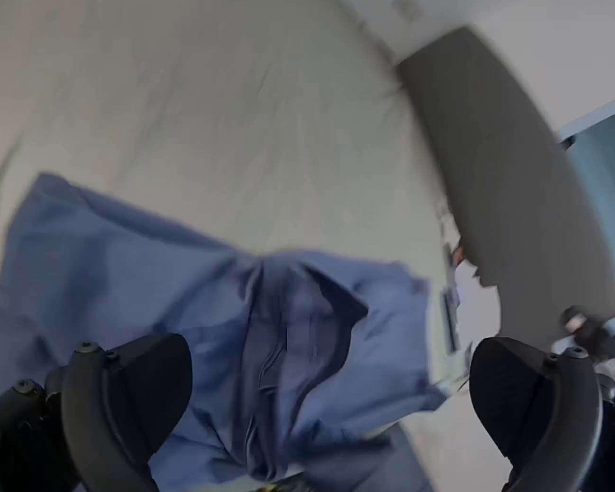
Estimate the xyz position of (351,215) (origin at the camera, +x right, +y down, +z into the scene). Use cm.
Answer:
(6.1, -4.2, 37.2)

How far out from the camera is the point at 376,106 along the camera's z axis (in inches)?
26.60

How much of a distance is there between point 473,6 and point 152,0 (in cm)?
156.2

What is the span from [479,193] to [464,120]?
13.08 inches

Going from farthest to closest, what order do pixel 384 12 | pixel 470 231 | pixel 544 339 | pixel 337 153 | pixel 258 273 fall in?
1. pixel 384 12
2. pixel 470 231
3. pixel 544 339
4. pixel 337 153
5. pixel 258 273

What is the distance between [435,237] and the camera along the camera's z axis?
68.9cm

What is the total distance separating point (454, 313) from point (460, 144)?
0.667 metres

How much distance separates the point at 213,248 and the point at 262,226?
6.1cm

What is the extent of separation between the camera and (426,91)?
3.401ft

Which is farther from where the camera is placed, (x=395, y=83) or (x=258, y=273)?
(x=395, y=83)

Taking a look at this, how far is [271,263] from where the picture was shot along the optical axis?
0.226 metres

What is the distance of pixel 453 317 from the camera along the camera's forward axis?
597 millimetres

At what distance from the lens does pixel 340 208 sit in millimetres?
357

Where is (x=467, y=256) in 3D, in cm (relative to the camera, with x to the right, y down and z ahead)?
(53.6, 5.1, 81.2)

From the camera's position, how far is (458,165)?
34.79 inches

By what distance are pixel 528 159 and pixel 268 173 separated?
0.920 m

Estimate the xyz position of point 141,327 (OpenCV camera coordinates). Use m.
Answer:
(-0.100, 0.052, 0.143)

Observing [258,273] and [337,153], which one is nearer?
[258,273]

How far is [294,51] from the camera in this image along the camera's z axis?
1.313ft

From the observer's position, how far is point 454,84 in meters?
0.929

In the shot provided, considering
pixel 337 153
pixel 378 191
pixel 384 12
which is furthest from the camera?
pixel 384 12

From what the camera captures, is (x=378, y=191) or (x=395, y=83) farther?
(x=395, y=83)

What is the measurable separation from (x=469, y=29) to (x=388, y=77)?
616 millimetres
